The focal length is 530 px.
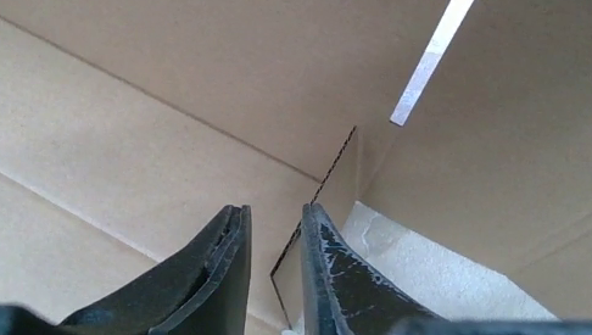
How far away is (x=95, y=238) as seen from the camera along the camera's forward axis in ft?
0.66

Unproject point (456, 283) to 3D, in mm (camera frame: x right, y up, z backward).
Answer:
(62, -45, -207)

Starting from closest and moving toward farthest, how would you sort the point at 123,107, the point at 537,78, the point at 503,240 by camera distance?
the point at 537,78, the point at 503,240, the point at 123,107

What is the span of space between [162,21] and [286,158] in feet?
0.24

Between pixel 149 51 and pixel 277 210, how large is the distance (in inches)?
3.14

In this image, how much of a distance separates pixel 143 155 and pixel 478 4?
0.15 m

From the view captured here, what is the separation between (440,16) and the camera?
120 millimetres

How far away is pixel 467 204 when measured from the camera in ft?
0.59

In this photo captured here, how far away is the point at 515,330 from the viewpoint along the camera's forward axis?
3.3 cm

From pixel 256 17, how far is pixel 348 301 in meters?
0.10

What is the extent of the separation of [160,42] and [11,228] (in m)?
0.09

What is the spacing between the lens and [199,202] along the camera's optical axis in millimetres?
212

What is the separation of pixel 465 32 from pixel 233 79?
9.1 centimetres

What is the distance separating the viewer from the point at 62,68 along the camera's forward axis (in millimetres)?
235

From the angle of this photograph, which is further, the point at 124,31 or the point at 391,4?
the point at 124,31

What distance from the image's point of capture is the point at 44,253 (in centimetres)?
19.8

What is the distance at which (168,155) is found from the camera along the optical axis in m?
0.22

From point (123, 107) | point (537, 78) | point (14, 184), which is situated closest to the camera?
point (537, 78)

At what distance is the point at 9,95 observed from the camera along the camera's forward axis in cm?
22.6

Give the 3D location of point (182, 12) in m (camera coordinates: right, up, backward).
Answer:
(-0.037, 0.051, -0.168)

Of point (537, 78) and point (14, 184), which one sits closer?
point (537, 78)

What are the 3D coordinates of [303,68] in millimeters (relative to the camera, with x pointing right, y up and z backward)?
(2, 31, -161)
